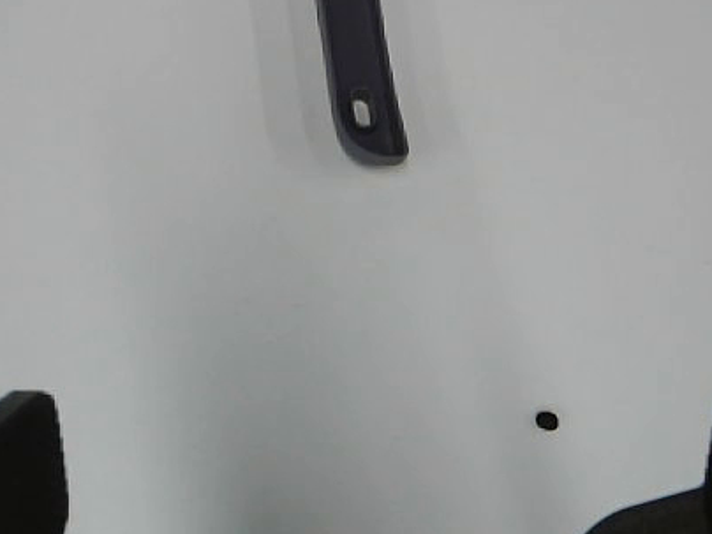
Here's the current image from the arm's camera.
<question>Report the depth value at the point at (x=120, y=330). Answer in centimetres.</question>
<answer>37.2 centimetres</answer>
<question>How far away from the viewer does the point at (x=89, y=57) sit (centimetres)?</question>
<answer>40.1 centimetres</answer>
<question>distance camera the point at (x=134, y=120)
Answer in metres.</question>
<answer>0.395 metres</answer>
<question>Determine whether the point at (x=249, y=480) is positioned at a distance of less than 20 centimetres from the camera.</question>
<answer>no</answer>
